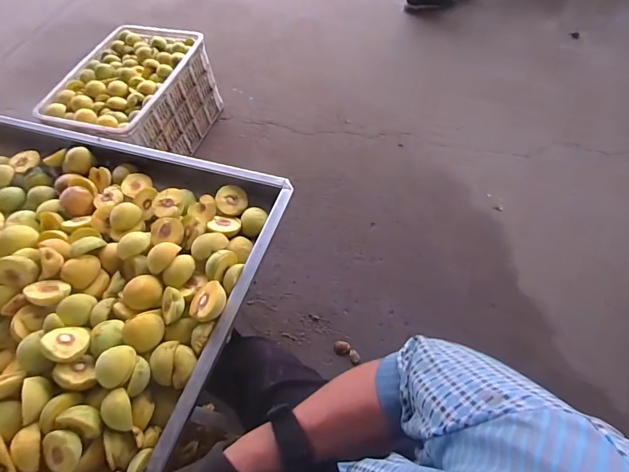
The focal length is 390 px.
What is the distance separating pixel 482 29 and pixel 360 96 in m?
0.971

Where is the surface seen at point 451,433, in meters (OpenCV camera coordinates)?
(0.096, 0.138, 0.270)

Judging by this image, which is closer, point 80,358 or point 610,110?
point 80,358

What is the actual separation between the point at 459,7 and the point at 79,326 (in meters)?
2.377

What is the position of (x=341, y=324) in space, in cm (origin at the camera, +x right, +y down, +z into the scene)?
(7.5, 24.0, 105.2)

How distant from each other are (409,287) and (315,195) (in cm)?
44.2

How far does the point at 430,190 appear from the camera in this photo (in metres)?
1.235

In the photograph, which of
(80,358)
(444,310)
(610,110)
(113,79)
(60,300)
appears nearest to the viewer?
(80,358)

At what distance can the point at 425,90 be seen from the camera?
162.0cm

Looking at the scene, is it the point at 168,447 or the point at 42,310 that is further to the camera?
the point at 42,310

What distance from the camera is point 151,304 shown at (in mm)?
634

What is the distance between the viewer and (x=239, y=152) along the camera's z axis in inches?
55.60

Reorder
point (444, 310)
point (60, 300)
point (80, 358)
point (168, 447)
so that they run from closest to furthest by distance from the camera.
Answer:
1. point (168, 447)
2. point (80, 358)
3. point (60, 300)
4. point (444, 310)

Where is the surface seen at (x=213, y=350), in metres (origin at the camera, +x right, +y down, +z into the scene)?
(-0.150, 0.170, 0.572)

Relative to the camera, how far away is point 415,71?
1718mm

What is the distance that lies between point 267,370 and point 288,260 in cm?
60.1

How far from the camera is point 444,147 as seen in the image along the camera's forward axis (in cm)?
140.5

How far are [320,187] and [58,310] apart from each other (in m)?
0.900

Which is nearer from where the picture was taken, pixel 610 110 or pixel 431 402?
pixel 431 402

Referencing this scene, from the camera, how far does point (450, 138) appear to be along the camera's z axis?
142.7 centimetres

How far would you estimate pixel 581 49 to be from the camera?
173.1 cm

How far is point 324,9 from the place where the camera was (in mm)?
2046

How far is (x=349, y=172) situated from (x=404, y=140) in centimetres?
28.2
